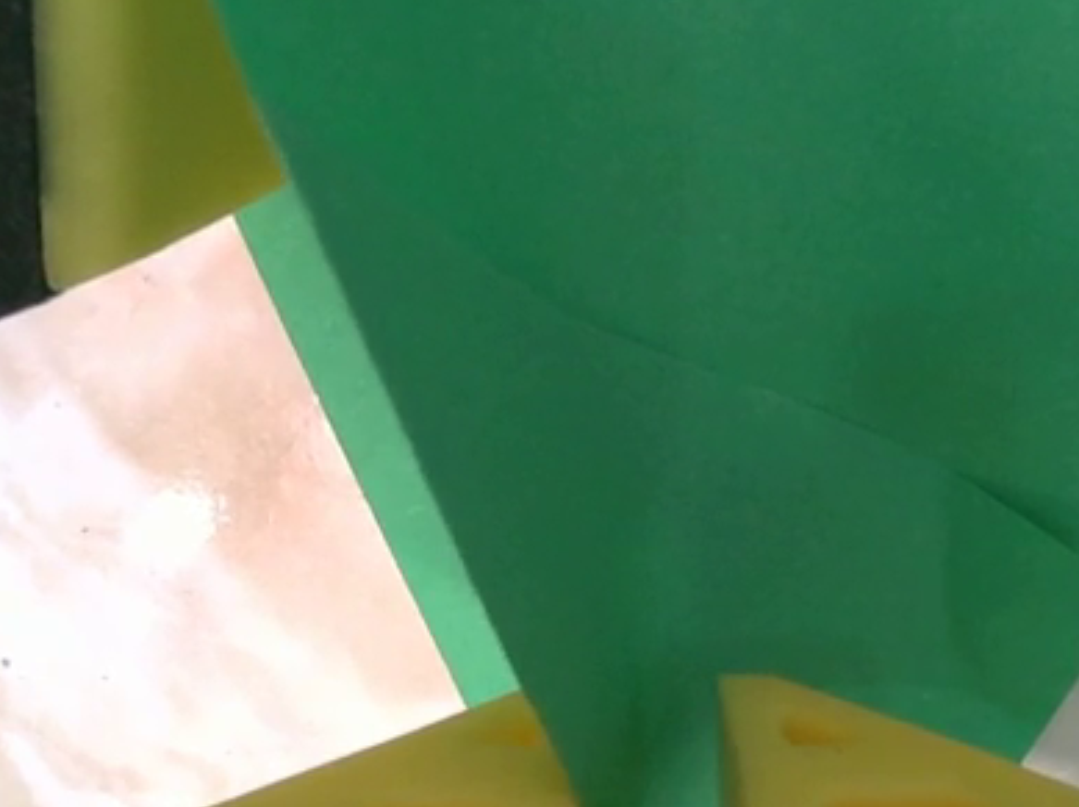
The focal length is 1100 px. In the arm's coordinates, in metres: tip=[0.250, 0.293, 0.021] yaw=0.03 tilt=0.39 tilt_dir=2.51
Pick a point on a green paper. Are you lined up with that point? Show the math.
Green paper: pixel (667, 525)
Spot straight below the gripper: (665, 725)
Gap right in the picture ~ 0.000 m
Gap up in the picture ~ 0.017 m
Picture right, in the arm's axes = (cos(yaw), sin(yaw)) = (cos(0.03), sin(0.03)) = (1.000, 0.030)
Picture up, in the arm's axes = (-sin(yaw), cos(yaw)) = (-0.030, 1.000)
Move = gap right * picture right + gap up * picture up = 0.000 * (1.000, 0.030) + 0.017 * (-0.030, 1.000) = (-0.001, 0.017) m
Goal = tip + move = (0.250, 0.293) + (-0.001, 0.017) = (0.249, 0.310) m
Length of the move = sqrt((-0.001)**2 + 0.017**2) = 0.017 m
Lined up (within 0.02 m)? 0.017 < 0.02, so yes
